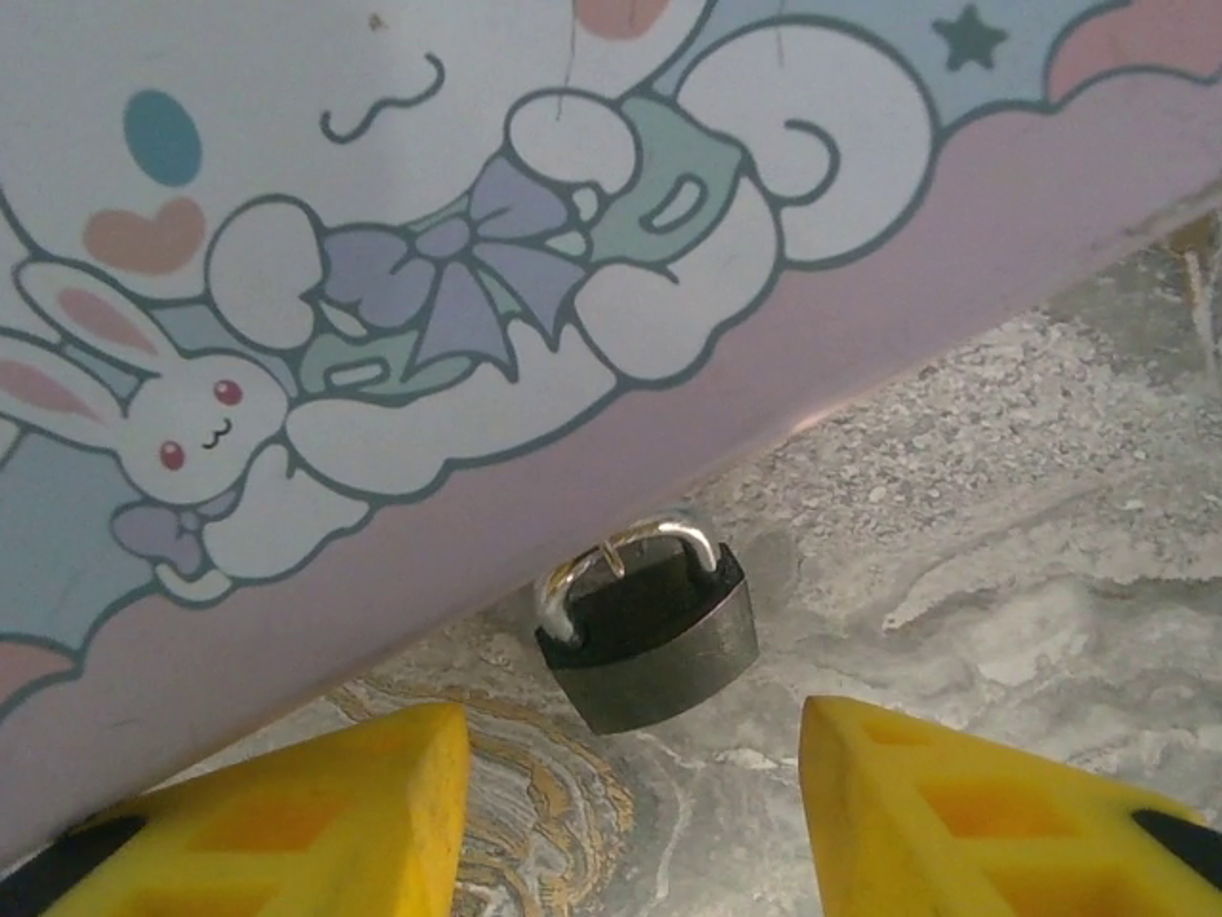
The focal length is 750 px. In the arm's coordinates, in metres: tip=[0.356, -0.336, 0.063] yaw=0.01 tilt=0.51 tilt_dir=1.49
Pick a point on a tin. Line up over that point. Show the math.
Tin: at (384, 232)
Spot straight below the gripper: (625, 706)
Offset right in the image ≈ -0.020 m
Offset up in the image ≈ 0.048 m
Image right, in the arm's axes = (cos(yaw), sin(yaw)) = (cos(0.01), sin(0.01)) = (1.000, 0.010)
Image up, in the arm's axes = (-sin(yaw), cos(yaw)) = (-0.010, 1.000)
Move = offset right × image right + offset up × image up = -0.020 × (1.000, 0.010) + 0.048 × (-0.010, 1.000) = (-0.020, 0.048) m
New position = tip + move = (0.356, -0.336) + (-0.020, 0.048) = (0.336, -0.288) m
Distance to move = √((-0.020)² + 0.048²) = 0.052 m
Lined up to begin with (within 0.02 m)? 0.052 ≥ 0.02, so no
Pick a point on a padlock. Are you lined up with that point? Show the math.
Padlock: at (646, 635)
Spot straight below the gripper: (625, 706)
Offset right in the image ≈ 0.003 m
Offset up in the image ≈ 0.011 m
Image right, in the arm's axes = (cos(yaw), sin(yaw)) = (cos(0.01), sin(0.01)) = (1.000, 0.010)
Image up, in the arm's axes = (-sin(yaw), cos(yaw)) = (-0.010, 1.000)
Move = offset right × image right + offset up × image up = 0.003 × (1.000, 0.010) + 0.011 × (-0.010, 1.000) = (0.003, 0.011) m
New position = tip + move = (0.356, -0.336) + (0.003, 0.011) = (0.359, -0.325) m
Distance to move = √(0.003² + 0.011²) = 0.011 m
Lined up (within 0.02 m)? 0.011 < 0.02, so yes
